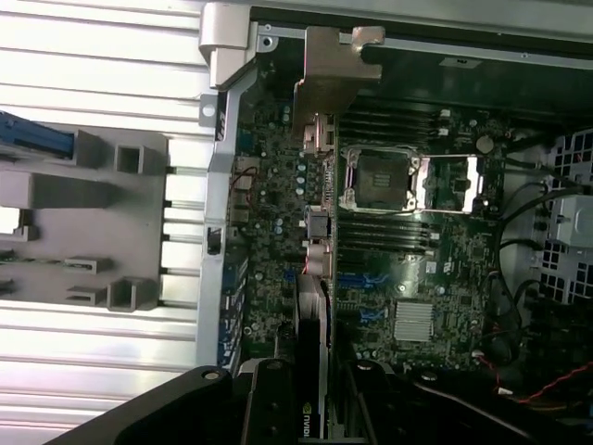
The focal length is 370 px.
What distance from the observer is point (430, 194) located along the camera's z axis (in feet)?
1.36

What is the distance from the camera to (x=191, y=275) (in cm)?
43.3

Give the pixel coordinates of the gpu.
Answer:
[314,278]

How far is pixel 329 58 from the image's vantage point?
4.37 inches

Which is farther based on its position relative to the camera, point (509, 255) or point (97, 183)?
point (509, 255)

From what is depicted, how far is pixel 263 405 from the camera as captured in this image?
85 millimetres

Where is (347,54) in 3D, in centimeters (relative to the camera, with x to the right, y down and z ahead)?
(1.6, -5.3, 11.1)

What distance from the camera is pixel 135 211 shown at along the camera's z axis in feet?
1.39

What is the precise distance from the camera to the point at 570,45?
262 mm

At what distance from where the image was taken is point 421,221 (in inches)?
16.37

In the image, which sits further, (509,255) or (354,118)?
(509,255)

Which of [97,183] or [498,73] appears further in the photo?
[97,183]

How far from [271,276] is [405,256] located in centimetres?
15.4

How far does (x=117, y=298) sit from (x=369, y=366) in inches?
14.29

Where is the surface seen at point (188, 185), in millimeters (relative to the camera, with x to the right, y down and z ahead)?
(-126, -48, 427)

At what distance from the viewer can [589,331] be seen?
0.35m

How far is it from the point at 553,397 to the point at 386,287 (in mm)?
189

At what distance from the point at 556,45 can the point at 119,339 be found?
0.51 meters

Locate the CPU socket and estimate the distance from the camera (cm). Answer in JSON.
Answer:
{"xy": [381, 175], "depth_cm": 41.1}
